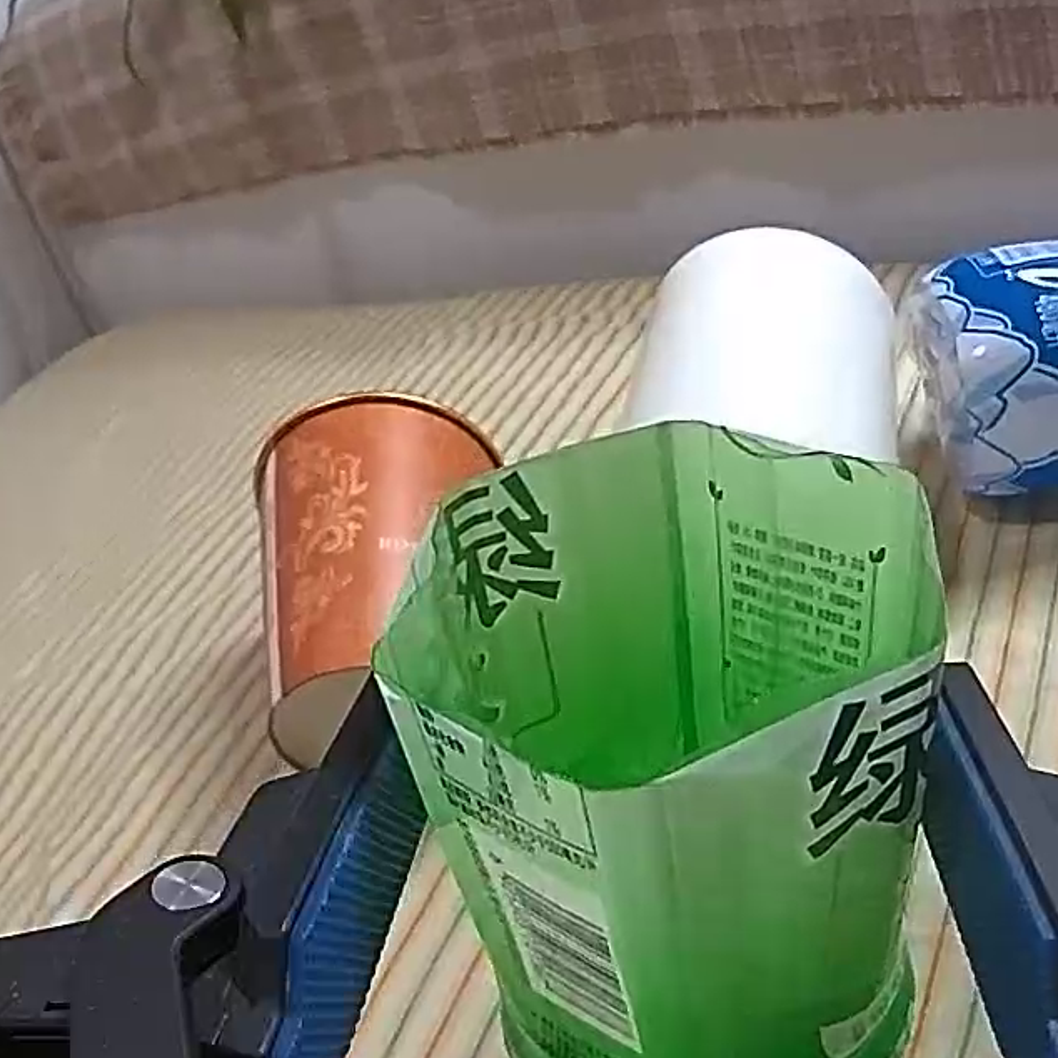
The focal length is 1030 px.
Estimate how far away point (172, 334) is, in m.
0.519
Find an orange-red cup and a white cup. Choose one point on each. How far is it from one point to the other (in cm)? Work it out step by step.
Orange-red cup: at (352, 473), depth: about 24.3 cm
White cup: at (770, 329), depth: about 24.3 cm
Difference across the image: about 10.7 cm
Depth difference = 24.3 - 24.3 = 0.0 cm
Distance = sqrt(difference across the image^2 + depth difference^2) = sqrt(10.7^2 + 0.0^2) = 10.7 cm
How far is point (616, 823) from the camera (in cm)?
8.2
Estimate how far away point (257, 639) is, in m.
0.294
